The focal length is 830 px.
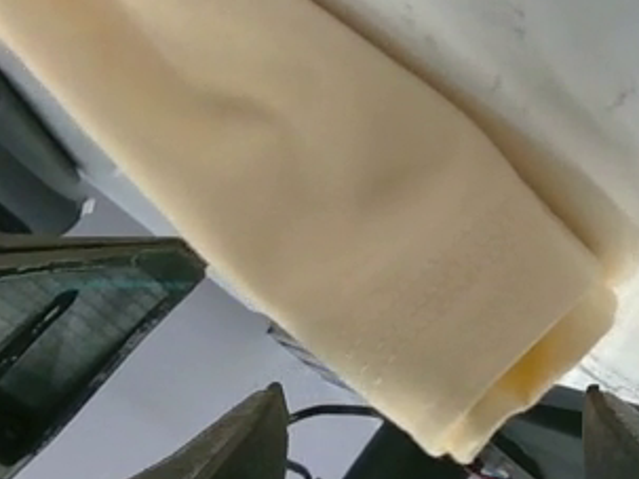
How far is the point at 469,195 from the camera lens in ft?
0.48

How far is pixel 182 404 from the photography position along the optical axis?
770 millimetres

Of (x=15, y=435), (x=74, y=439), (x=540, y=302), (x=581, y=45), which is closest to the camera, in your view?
(x=581, y=45)

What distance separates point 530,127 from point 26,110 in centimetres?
43.6

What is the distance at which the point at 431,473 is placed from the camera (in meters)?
0.47

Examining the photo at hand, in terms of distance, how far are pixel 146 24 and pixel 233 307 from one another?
630 mm

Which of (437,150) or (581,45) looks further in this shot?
(437,150)

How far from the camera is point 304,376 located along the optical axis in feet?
2.65

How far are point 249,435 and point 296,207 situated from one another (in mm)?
48

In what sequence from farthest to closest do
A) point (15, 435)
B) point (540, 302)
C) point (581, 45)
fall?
point (15, 435) > point (540, 302) > point (581, 45)

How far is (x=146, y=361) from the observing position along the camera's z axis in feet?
2.50

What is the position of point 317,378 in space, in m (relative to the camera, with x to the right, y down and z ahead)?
(0.000, 0.137, 0.812)

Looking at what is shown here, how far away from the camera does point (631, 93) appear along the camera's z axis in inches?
4.52

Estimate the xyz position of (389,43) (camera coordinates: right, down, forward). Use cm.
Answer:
(1.3, -3.6, 15.4)

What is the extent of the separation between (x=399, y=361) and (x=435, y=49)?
0.181 feet

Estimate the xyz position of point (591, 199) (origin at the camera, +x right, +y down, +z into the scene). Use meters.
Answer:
(0.051, -0.008, 0.149)

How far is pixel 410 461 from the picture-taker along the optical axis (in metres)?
0.47

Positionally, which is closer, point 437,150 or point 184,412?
point 437,150

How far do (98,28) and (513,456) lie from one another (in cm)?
31.7

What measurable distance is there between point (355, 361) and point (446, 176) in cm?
3.7

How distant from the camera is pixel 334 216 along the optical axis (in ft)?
0.50

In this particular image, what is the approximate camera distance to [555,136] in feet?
0.46

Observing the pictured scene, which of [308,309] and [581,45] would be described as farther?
[308,309]
